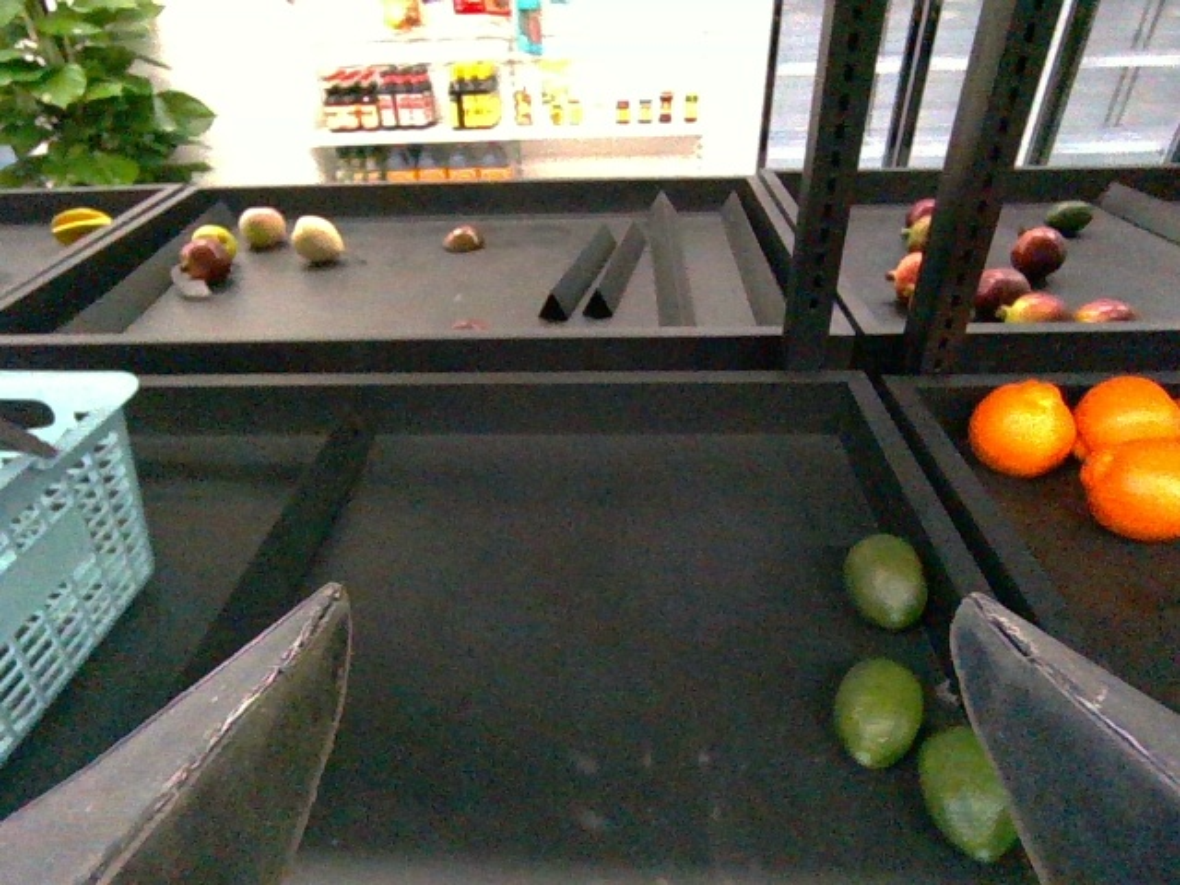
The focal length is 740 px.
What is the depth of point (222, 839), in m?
0.070
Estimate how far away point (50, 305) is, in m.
1.121
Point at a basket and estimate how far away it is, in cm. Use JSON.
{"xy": [76, 548], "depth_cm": 55.4}
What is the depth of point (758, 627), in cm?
61.6
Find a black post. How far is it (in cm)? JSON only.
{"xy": [1014, 35], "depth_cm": 63.0}
